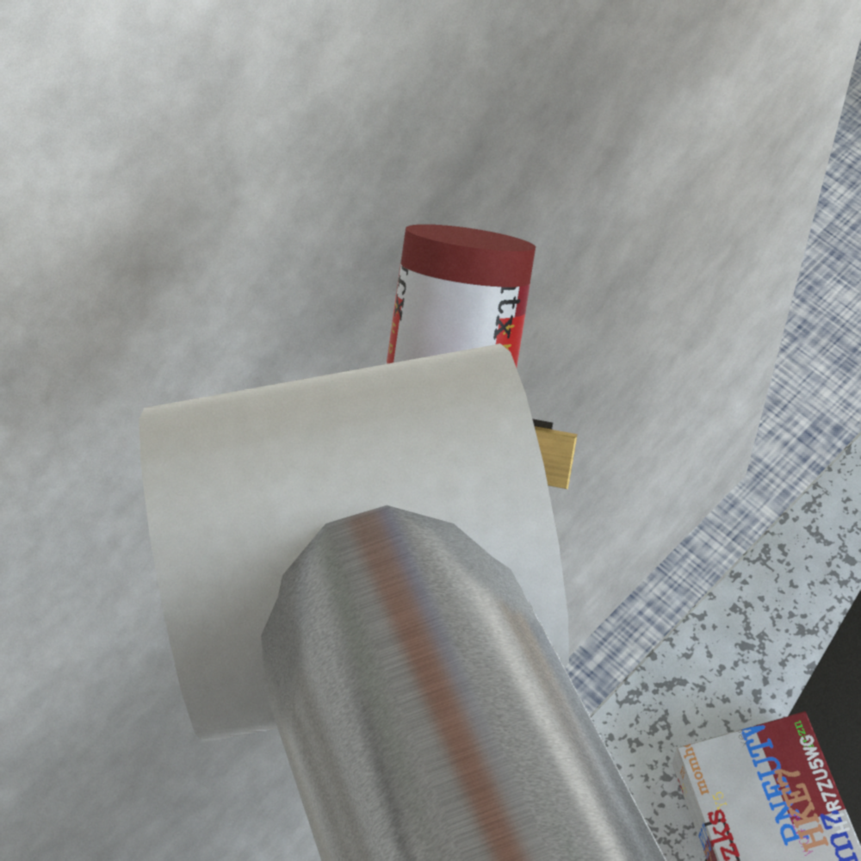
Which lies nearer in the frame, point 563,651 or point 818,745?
point 563,651

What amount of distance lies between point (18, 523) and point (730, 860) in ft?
1.345

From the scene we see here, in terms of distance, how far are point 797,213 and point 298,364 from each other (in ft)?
2.378

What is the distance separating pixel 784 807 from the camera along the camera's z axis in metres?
0.921

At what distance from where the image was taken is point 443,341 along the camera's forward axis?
720mm

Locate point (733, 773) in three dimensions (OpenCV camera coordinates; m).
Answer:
(0.161, 0.182, 0.931)

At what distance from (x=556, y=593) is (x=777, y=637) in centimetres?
50.5

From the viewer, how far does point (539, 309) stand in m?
1.284

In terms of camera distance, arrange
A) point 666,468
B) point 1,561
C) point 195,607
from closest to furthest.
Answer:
point 195,607, point 1,561, point 666,468

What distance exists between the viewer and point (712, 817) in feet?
3.017

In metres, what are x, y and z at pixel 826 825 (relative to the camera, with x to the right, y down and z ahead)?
(0.207, 0.206, 0.916)

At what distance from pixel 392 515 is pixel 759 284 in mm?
1210

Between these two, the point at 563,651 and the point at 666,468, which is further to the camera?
the point at 666,468

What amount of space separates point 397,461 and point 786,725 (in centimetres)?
49.0

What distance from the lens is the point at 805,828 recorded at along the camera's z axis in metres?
0.915

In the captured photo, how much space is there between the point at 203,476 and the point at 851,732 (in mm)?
560

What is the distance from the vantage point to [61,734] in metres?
1.118

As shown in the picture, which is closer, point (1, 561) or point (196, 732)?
point (196, 732)

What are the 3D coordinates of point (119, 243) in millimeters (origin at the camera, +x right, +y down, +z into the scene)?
(-147, -89, 831)

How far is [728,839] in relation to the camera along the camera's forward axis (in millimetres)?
914

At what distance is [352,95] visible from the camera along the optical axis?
2.974ft

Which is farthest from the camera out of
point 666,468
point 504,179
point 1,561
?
point 666,468

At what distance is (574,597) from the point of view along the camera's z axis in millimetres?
1868
